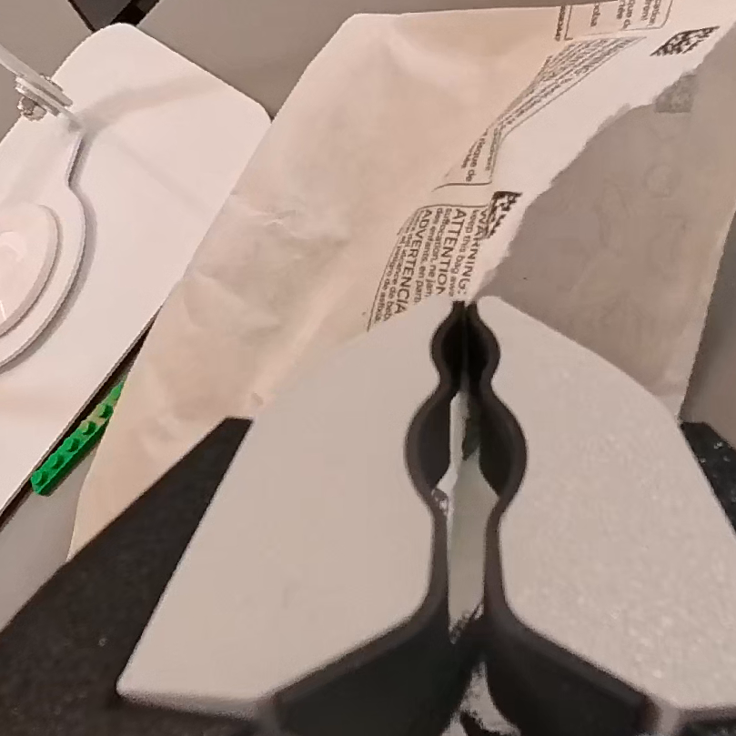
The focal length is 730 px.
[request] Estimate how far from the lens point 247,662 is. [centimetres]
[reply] 6.9
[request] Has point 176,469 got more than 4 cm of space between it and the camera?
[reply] yep
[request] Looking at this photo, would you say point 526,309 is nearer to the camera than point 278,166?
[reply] yep
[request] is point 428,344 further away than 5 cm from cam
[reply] yep
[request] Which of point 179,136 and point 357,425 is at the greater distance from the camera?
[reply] point 179,136
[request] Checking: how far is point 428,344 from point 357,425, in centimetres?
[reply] 2.1
